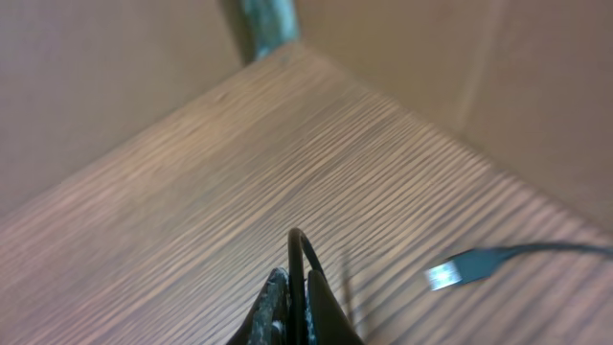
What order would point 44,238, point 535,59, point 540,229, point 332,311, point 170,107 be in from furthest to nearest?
point 170,107, point 44,238, point 540,229, point 535,59, point 332,311

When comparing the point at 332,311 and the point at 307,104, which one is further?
the point at 307,104

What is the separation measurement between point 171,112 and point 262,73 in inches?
4.23

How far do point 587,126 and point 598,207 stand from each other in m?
0.059

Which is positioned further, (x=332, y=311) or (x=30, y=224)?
(x=30, y=224)

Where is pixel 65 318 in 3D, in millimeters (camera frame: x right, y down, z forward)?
(-172, 107, 223)

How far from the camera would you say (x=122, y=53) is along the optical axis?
0.899 ft

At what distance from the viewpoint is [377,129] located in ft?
0.882

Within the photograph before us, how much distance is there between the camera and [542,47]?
15.7cm

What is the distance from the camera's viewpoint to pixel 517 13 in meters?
0.158

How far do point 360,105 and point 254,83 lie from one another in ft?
0.399

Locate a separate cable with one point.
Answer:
[301,246]

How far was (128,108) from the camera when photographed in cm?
30.6

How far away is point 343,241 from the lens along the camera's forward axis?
21.8 centimetres

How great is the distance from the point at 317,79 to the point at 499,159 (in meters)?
0.182

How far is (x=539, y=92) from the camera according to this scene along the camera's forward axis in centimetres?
17.3

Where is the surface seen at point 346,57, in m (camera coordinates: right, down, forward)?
(0.043, -0.113, 0.311)

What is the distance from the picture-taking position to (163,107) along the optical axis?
327mm
